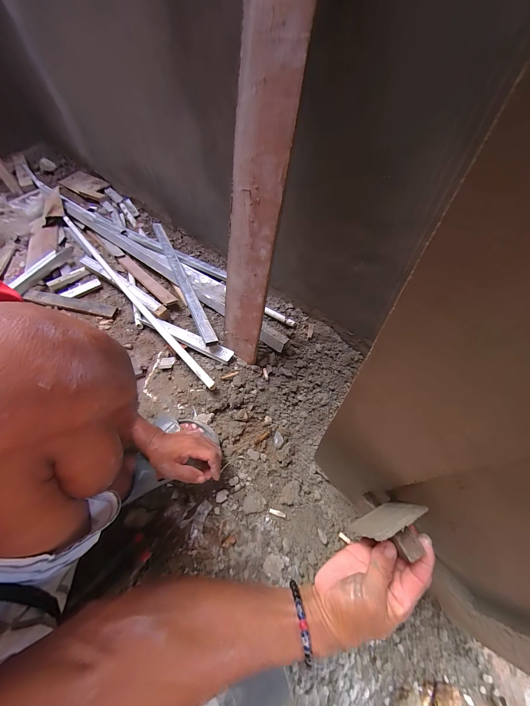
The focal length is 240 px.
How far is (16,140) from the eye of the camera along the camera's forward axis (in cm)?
127.5

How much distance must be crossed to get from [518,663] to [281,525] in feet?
1.056

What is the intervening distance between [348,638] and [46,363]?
35.3 centimetres

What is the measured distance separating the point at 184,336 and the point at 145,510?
1.188ft

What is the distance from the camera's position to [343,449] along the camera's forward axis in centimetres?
32.6

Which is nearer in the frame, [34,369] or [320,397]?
[34,369]

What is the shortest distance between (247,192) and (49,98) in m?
1.398

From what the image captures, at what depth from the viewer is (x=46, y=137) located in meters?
1.206

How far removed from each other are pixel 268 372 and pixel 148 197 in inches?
33.46

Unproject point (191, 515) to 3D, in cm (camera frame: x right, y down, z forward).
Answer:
(-12.7, 27.9, 41.7)

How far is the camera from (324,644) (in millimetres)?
241

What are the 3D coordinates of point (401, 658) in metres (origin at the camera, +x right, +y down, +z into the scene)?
(0.208, 0.465, 0.369)

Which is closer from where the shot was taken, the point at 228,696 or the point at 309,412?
the point at 228,696

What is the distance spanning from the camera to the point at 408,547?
24.1 cm

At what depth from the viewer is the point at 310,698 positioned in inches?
13.08

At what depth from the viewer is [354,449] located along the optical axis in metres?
0.302

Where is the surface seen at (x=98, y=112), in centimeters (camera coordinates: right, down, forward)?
(-57.6, -83.5, 84.1)

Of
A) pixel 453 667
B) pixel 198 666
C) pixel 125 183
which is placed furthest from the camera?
pixel 125 183

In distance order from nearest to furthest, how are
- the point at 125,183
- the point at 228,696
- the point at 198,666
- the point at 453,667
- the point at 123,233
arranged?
the point at 198,666 < the point at 228,696 < the point at 453,667 < the point at 123,233 < the point at 125,183

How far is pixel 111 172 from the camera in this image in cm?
101.1

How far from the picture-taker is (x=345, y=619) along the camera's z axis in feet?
0.786

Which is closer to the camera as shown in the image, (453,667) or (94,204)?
(453,667)

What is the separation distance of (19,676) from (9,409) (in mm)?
223
